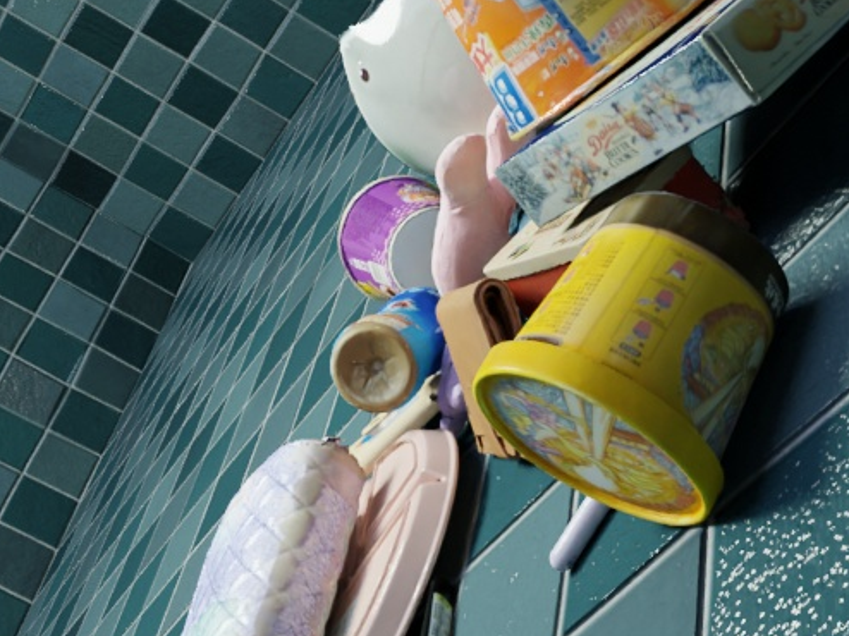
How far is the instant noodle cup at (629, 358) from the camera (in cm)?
71.6
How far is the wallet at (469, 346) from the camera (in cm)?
94.8
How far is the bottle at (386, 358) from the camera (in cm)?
114.5
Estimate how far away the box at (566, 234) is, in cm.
88.1
